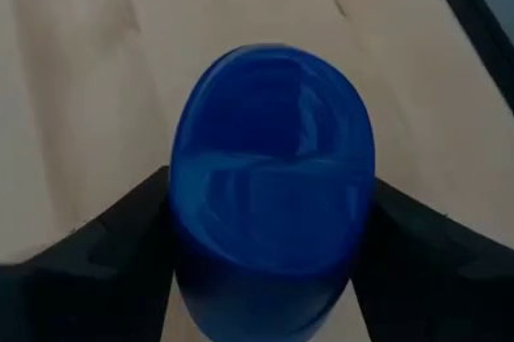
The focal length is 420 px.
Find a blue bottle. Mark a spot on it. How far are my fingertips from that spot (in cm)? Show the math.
Where the fingertips would meet: at (263, 190), depth ≈ 11.0 cm
Blue bottle: at (271, 180), depth ≈ 7.8 cm
Ahead = object depth - fingertip depth = 7.8 - 11.0 = -3.2 cm
Right of the fingertips ≈ -0.1 cm
Down from the fingertips ≈ -0.7 cm
Distance = √(ahead² + right² + down²) = √((-3.2)² + (-0.1)² + (-0.7)²) = 3.3 cm
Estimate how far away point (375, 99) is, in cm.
19.2
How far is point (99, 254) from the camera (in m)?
0.06
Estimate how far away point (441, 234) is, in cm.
7.0
